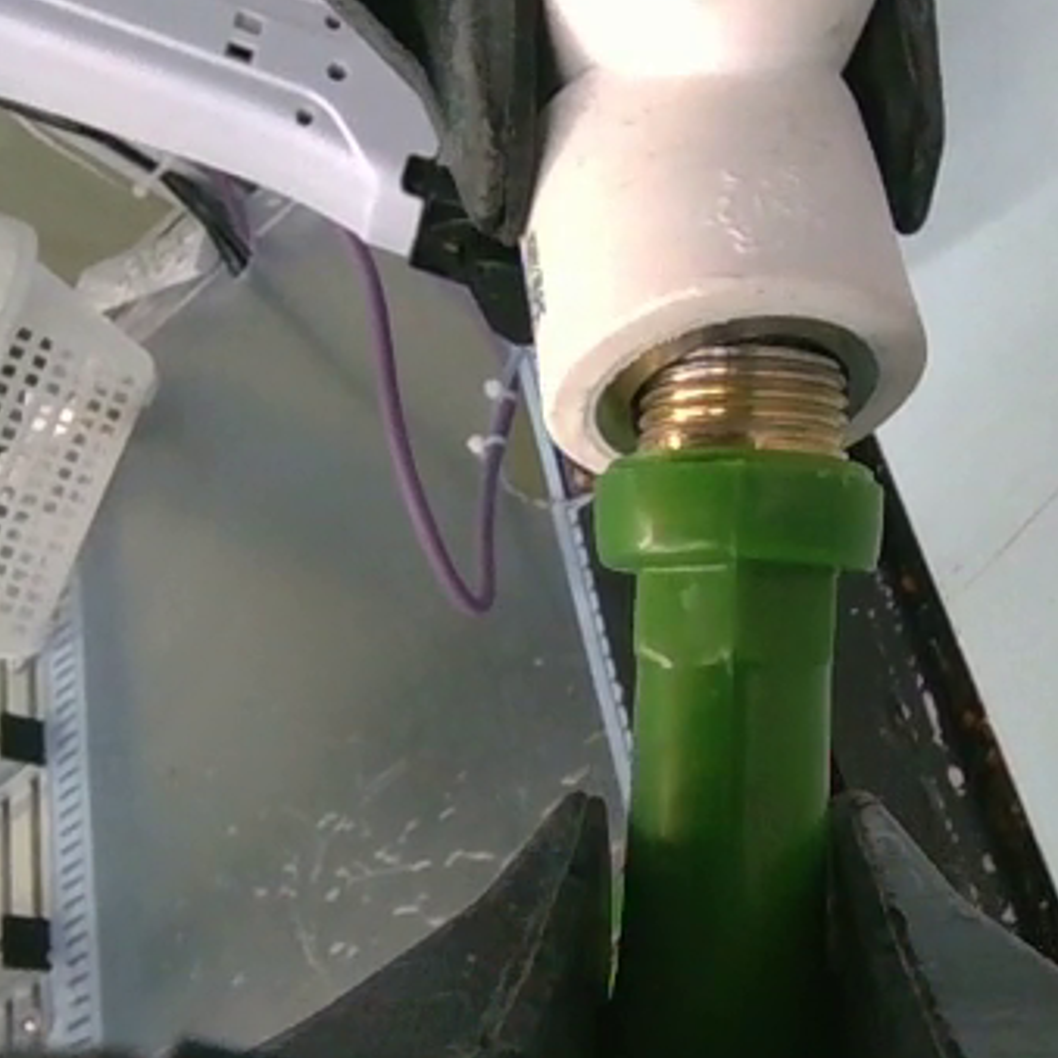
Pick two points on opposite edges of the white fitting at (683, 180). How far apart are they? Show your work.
Physical span ~ 3.2 cm
Edges: (541, 186), (878, 174)
Apparent span = sqrt((878 - 541)**2 + (186 - 174)**2) = 337 px
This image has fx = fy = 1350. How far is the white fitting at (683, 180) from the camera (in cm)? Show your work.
Distance = focal length * physical span / apparent span = 1350 * 3.2 / 337 = 12.8 cm
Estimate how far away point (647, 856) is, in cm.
12.4
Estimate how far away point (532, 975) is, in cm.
9.3
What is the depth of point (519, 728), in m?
0.558
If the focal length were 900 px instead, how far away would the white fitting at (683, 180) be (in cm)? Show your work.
Distance = focal length * physical span / apparent span = 900 * 3.2 / 337 = 8.5 cm
